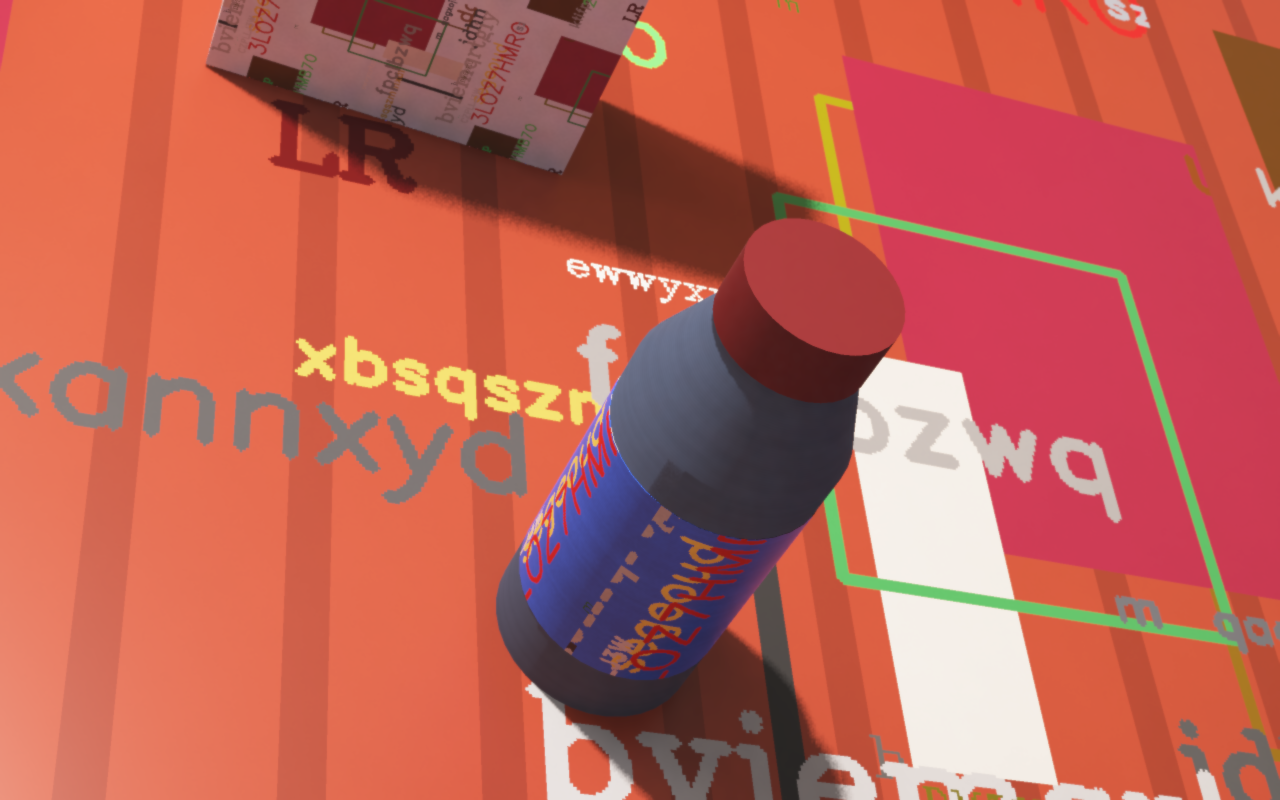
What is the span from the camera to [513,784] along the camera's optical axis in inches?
14.83

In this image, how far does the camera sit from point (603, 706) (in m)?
0.391

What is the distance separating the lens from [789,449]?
336 millimetres

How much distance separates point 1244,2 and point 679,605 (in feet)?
1.340

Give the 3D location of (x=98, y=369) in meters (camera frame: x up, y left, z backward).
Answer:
(0.006, 0.110, -0.400)

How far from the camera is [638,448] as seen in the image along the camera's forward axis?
34.5 cm

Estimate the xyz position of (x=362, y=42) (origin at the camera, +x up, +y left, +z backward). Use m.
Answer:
(0.083, 0.065, -0.458)

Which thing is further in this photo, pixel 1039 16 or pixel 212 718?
pixel 1039 16

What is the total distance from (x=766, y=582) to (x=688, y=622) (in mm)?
66

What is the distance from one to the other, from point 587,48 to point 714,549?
0.154 metres

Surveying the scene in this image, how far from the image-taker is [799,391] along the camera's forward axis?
0.328 m

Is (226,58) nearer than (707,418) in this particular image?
No

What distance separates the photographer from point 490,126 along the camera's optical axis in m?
0.476

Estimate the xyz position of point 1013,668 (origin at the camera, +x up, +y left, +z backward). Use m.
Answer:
(-0.061, -0.084, -0.444)

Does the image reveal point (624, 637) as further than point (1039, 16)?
No

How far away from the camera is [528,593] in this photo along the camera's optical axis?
1.263 ft

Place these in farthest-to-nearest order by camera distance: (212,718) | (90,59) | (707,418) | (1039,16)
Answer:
1. (1039,16)
2. (90,59)
3. (212,718)
4. (707,418)

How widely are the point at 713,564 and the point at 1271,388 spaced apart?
0.829 feet

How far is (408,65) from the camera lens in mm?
463

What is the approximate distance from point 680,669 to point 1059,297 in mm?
199

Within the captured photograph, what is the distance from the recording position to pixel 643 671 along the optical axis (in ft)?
1.252

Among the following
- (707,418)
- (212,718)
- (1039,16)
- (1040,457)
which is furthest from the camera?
(1039,16)

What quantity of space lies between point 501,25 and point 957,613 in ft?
0.560
